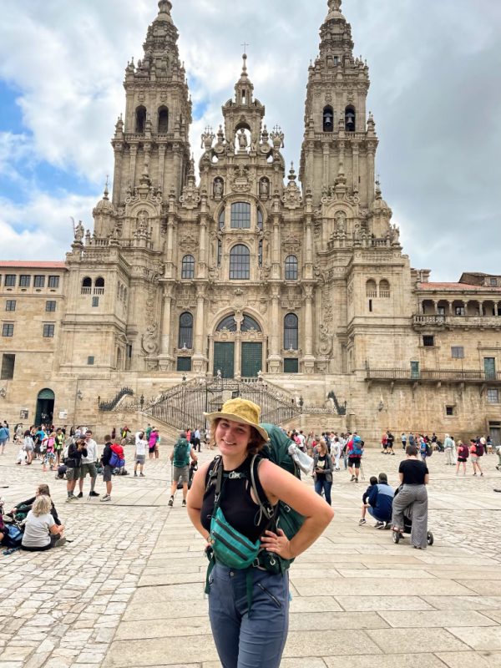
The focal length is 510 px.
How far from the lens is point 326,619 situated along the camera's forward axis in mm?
4918

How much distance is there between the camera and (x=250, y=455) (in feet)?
10.0

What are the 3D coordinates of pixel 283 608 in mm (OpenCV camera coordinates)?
(180, 1501, 2816)

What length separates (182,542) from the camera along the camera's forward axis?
856 centimetres

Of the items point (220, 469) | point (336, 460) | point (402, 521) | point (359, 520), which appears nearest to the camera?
point (220, 469)

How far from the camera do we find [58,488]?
15.4 m

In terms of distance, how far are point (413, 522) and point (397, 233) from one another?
3950cm

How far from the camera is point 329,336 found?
1811 inches

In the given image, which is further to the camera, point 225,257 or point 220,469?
point 225,257

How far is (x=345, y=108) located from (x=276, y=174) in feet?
32.8

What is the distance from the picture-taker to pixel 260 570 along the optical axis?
2.87 metres

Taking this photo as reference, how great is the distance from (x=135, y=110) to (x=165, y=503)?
4957 centimetres

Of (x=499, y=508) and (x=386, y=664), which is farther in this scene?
(x=499, y=508)

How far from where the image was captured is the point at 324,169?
167ft

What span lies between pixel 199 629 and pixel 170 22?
66.1 meters

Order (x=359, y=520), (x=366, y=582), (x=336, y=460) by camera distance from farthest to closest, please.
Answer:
(x=336, y=460)
(x=359, y=520)
(x=366, y=582)

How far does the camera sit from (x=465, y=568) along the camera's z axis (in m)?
7.11

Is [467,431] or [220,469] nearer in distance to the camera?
[220,469]

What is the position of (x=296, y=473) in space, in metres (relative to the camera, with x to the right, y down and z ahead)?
(0.29, 0.88, 3.26)

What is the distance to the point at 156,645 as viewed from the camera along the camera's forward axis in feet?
14.1

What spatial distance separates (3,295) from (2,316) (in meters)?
1.74

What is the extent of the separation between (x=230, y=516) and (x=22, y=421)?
40.4 m

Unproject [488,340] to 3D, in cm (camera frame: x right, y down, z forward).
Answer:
(1879, 50, 4072)
